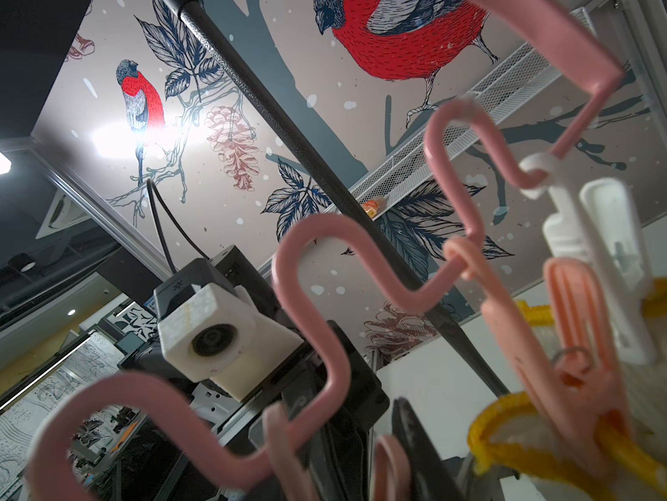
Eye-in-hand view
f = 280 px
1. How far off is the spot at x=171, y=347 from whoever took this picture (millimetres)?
124
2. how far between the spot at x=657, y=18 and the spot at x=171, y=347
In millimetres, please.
693
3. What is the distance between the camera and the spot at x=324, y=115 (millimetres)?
564
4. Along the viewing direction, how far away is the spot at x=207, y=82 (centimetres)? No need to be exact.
58
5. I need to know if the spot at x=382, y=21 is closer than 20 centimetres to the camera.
No.
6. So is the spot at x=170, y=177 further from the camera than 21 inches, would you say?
Yes.
